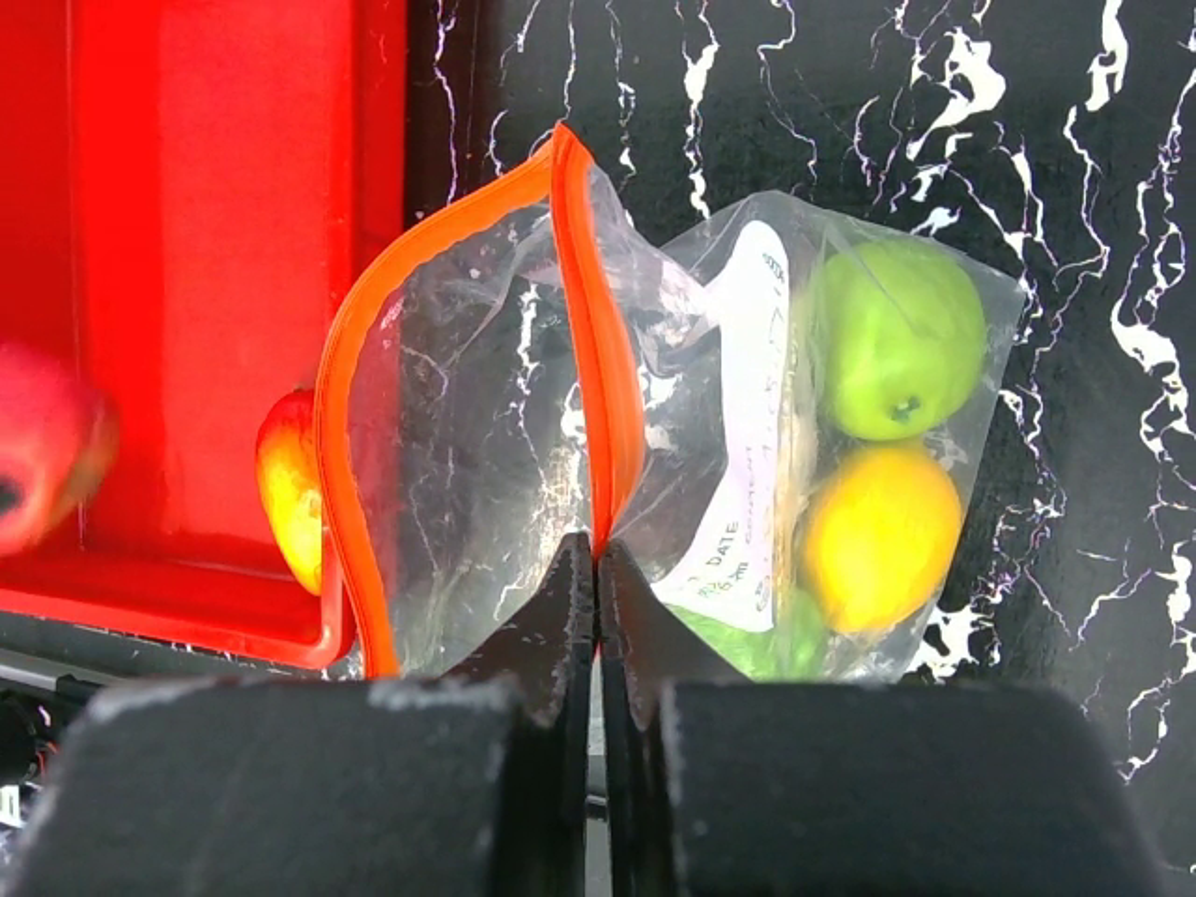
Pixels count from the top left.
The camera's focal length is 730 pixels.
[request] Thinking about the green fruit at (903, 337), would the red tray at (189, 150) need to go farther away from the camera or closer to the camera to end up in the same spot?
[reply] Closer
[request] quick one: in the image, would the red tray at (189, 150) go down or up to get to the green fruit at (903, 337)?
[reply] Down
[request] Where the green fruit at (903, 337) is the reference, is the red tray at (189, 150) right or left of it in the photo?
[reply] Left
[request] If the fingers spread to 0.037 m, is the green fruit at (903, 337) too wide for them? (Y/N)
[reply] Y
